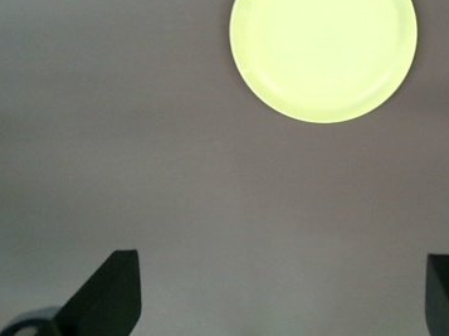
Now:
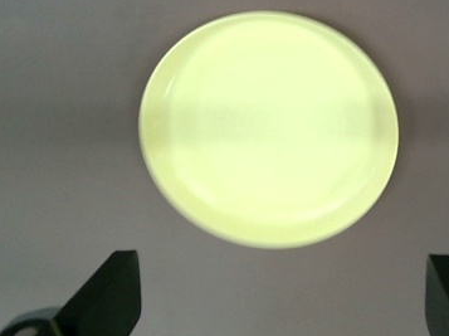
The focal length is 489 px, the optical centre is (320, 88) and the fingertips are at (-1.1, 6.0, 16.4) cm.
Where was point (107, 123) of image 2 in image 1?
[202, 34]
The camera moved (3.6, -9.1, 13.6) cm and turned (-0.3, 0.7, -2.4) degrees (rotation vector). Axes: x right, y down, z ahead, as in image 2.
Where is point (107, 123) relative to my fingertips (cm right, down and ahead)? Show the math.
Same point in image 1: (202, 34)
Lens distortion: small
With the camera's turn undone = (202, 34) rotated by (0.3, -0.7, 2.4) degrees = (198, 26)
Shift in y = 26 − 123 = -97 px
Pixels from centre = 26 − 88 = -62 px
Depth = (focal length × move down − pixels from centre × move ahead) / shift = (489 × (-9.1) − (-62) × 13.6) / (-97) = (-4449.9 − (-843.2)) / (-97) = -3606.7 / (-97) = 37.2 cm
Right of the camera = (x − centre x) × depth / focal length = (107 − 320) × 37.2 / 489 = -16.2 cm
Down from the camera = (y − centre y) × depth / focal length = (123 − 88) × 37.2 / 489 = 2.7 cm
Offset = (right, down, depth) − fingertips = (-16.2, 2.7, 37.2) − (-1.1, 6.0, 16.4) = (-15.1, -3.3, 20.8) cm
Would closing now pinch that exact spot? no
